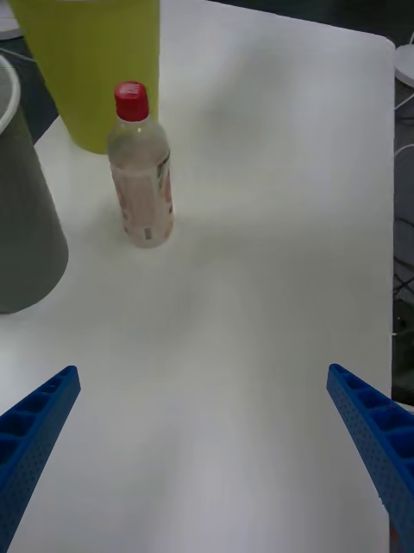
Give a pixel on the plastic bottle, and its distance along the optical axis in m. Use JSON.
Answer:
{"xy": [141, 168], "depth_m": 0.355}

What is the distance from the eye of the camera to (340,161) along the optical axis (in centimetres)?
59.1

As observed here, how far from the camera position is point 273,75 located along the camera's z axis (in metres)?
0.71

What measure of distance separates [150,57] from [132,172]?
22.8 cm

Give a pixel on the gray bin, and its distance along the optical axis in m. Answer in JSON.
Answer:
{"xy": [21, 232], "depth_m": 0.337}

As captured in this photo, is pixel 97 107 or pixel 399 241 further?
pixel 399 241

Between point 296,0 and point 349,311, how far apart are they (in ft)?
9.14

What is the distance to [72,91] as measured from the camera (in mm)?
463

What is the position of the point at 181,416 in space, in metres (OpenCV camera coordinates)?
(-0.027, 0.152, 0.371)

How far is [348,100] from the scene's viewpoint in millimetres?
683

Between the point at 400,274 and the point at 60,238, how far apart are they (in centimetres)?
141.1

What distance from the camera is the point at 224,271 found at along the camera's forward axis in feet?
1.52

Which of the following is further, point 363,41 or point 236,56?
point 363,41

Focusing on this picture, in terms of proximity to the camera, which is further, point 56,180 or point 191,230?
point 56,180

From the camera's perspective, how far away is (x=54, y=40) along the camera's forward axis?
0.40 meters

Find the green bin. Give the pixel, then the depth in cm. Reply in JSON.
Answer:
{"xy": [94, 68], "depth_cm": 43.2}

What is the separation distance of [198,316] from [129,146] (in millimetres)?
213

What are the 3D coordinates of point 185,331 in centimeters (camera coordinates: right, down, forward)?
(-2.5, 6.6, 42.0)

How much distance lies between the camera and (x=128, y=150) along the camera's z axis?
1.123 feet

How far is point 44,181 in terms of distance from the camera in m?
0.36
